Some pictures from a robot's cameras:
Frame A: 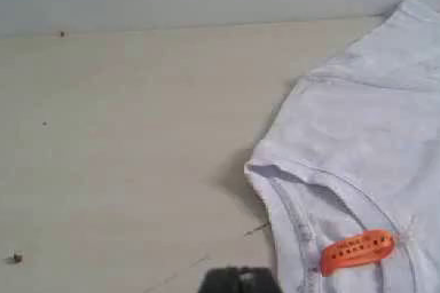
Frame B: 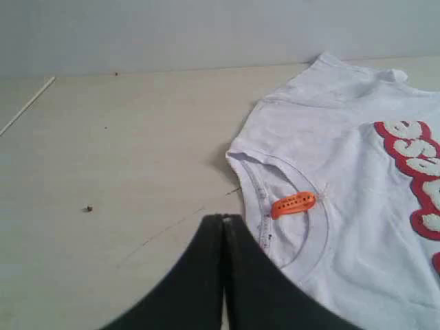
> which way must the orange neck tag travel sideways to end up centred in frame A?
left
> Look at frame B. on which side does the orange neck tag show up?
right
